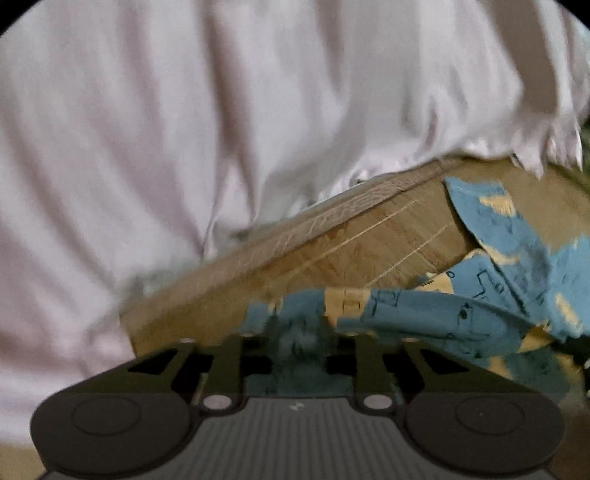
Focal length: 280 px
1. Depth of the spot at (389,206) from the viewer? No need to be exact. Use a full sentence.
The spot at (389,206) sits 393 millimeters from the camera.
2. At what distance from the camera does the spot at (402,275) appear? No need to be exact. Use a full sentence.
The spot at (402,275) has a depth from the camera of 307 millimeters.
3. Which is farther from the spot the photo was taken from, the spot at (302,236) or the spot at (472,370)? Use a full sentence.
Checking the spot at (302,236) against the spot at (472,370), the farther from the camera turns out to be the spot at (302,236).
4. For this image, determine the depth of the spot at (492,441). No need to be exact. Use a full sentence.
The distance between the lens and the spot at (492,441) is 37 millimeters.
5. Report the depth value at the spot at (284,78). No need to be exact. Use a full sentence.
The distance from the camera to the spot at (284,78) comes out to 223 millimeters.
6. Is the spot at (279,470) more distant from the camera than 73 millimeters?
nope
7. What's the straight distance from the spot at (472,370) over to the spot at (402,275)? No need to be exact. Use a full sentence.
The segment joining the spot at (472,370) and the spot at (402,275) has a length of 251 millimeters.
